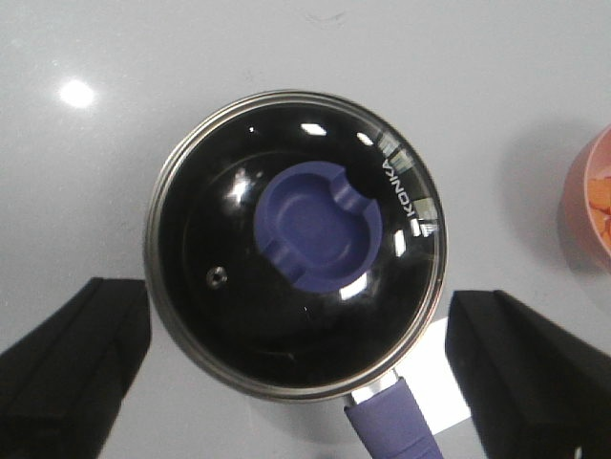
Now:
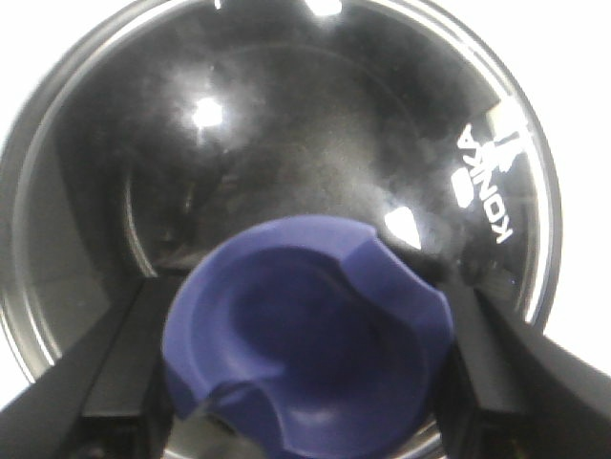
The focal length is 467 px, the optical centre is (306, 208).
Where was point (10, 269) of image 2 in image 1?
[143, 238]
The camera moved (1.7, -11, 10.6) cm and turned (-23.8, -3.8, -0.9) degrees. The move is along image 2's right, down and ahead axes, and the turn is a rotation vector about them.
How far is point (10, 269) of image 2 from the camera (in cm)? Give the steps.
In image 1: (143, 238)
Lens distortion: small
With the camera's turn undone = (143, 238) rotated by (23.8, 3.8, 0.9) degrees = (169, 36)
Parallax in y = 36 − 269 = -233 px
Pixels from centre = 36 − 208 = -172 px
Depth = (focal length × move down − pixels from centre × move ahead) ÷ parallax = (467 × (-11) − (-172) × 10.6) ÷ (-233) = (-5137 − (-1823.2)) ÷ (-233) = -3313.8 ÷ (-233) = 14.2 cm
